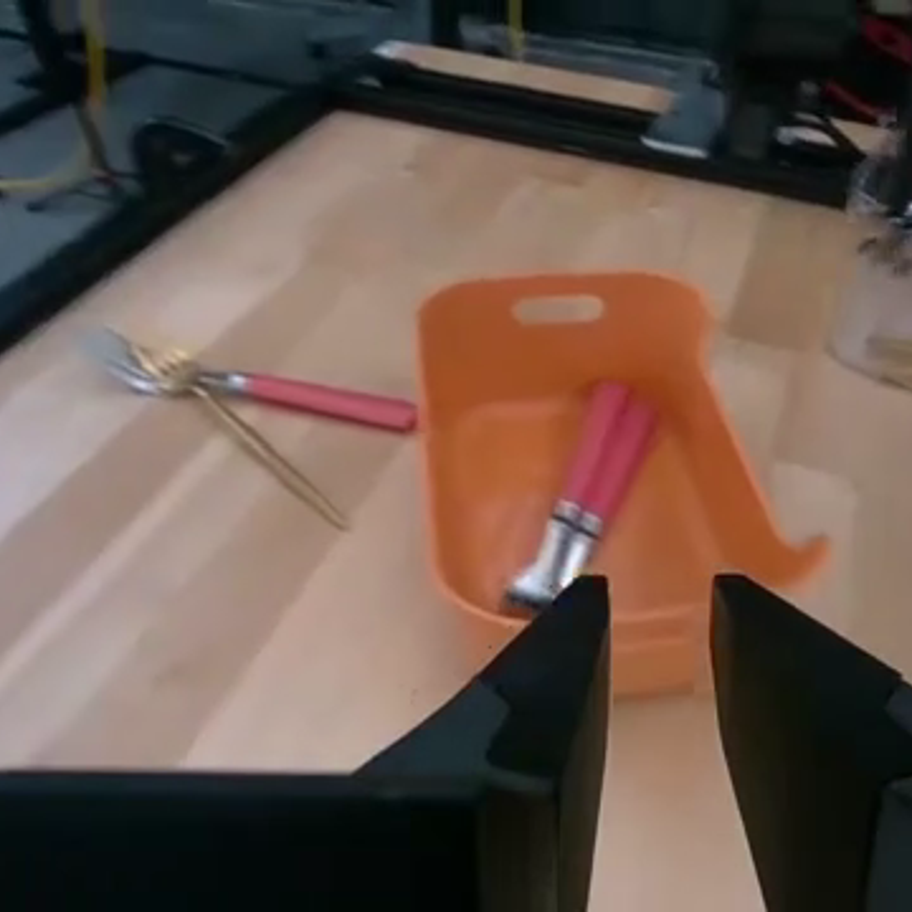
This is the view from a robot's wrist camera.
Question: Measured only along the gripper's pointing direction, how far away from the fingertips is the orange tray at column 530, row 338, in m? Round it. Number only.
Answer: 0.33

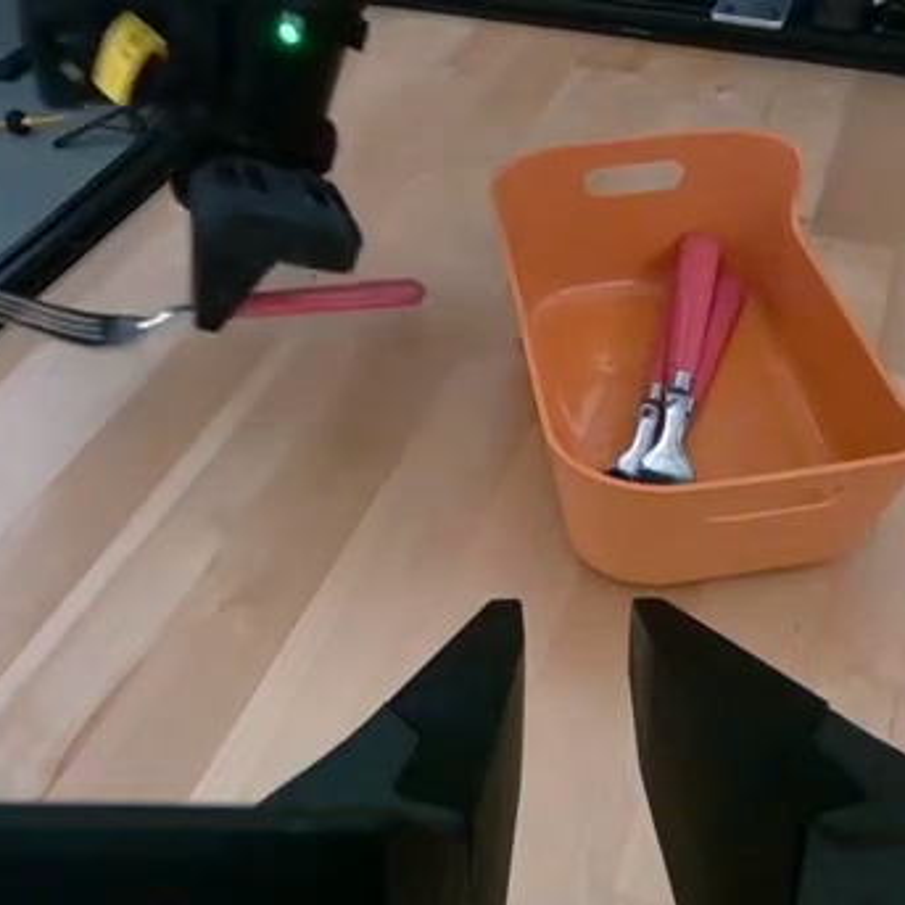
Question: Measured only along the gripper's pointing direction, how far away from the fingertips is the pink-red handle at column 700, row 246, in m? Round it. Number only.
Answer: 0.33

